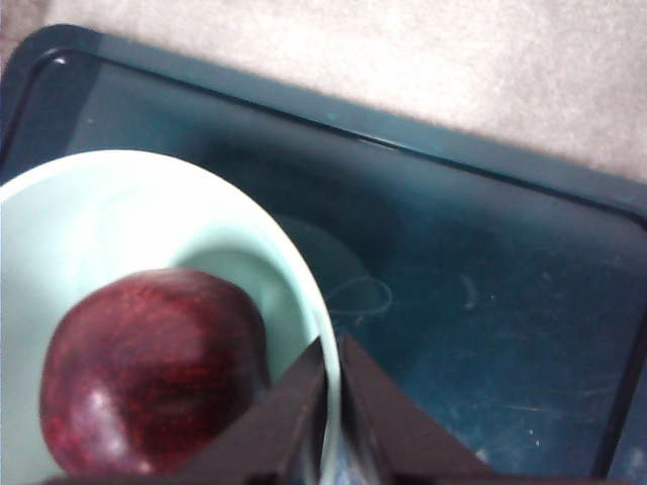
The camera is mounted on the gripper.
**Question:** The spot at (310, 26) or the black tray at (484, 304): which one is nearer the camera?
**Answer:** black tray at (484, 304)

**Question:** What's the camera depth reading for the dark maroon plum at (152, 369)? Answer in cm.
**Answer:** 10.5

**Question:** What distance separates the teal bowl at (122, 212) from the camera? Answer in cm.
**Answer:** 14.0

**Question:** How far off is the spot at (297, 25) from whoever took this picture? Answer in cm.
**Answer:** 17.3

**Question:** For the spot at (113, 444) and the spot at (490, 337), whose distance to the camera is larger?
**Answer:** spot at (490, 337)

